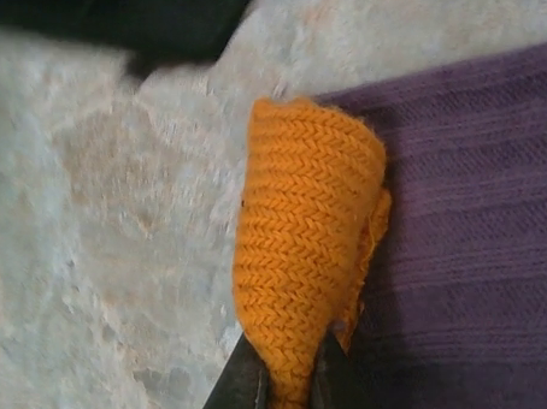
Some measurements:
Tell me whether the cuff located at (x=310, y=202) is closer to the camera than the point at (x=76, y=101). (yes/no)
yes
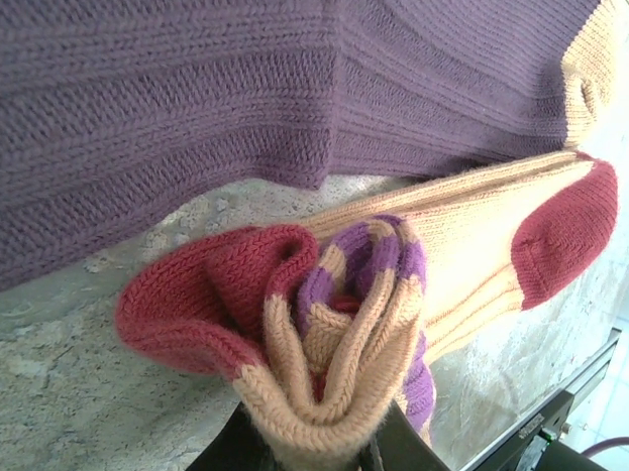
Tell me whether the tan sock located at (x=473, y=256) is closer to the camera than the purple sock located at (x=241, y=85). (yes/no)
no
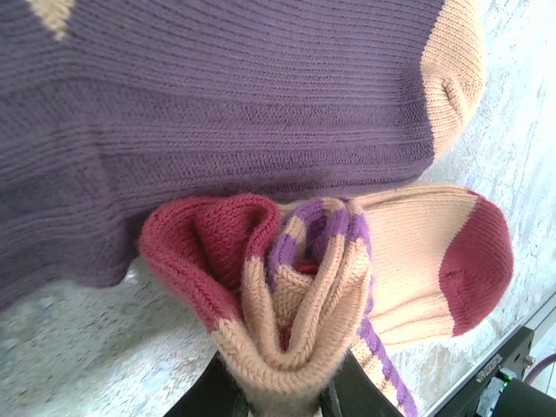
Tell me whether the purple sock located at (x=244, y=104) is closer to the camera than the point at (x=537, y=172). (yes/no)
yes
